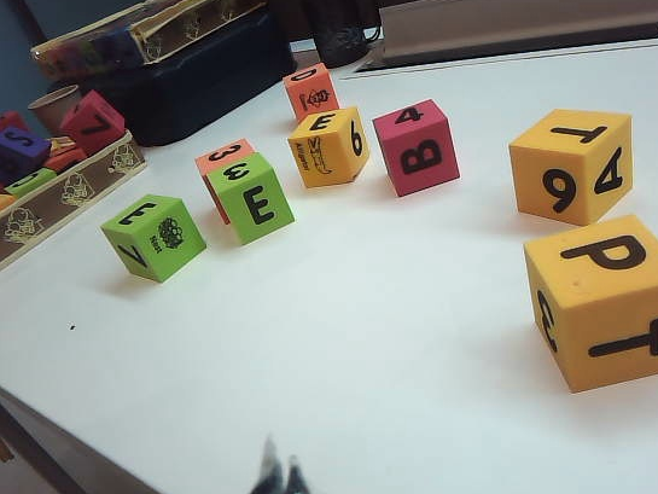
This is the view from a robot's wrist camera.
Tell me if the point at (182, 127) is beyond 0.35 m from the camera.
yep
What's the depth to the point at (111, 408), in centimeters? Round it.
34 cm
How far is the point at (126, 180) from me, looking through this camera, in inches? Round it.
27 in
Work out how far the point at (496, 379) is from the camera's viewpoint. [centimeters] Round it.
26 cm
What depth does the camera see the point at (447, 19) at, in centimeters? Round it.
73 cm
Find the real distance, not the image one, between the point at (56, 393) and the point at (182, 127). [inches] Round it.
19 in
